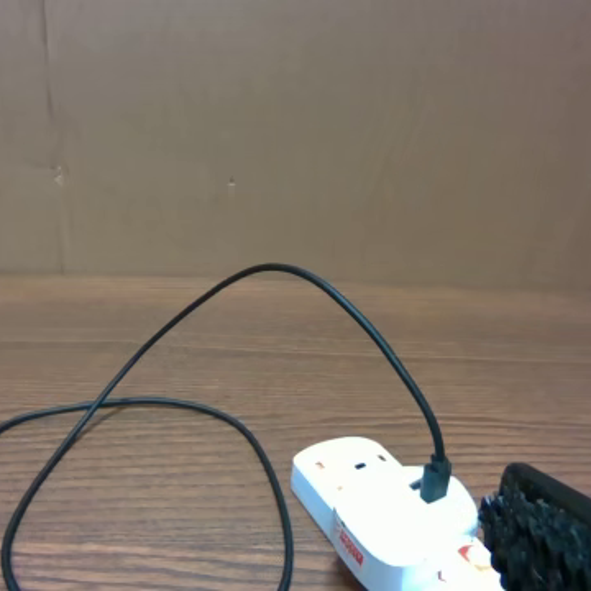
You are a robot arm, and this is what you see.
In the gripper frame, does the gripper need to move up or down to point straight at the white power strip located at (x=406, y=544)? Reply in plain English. In the gripper frame, the vertical direction toward the white power strip located at (x=406, y=544) is down.
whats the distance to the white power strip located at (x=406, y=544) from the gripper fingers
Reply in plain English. The Euclidean distance from the gripper fingertips to the white power strip located at (x=406, y=544) is 18.6 cm.
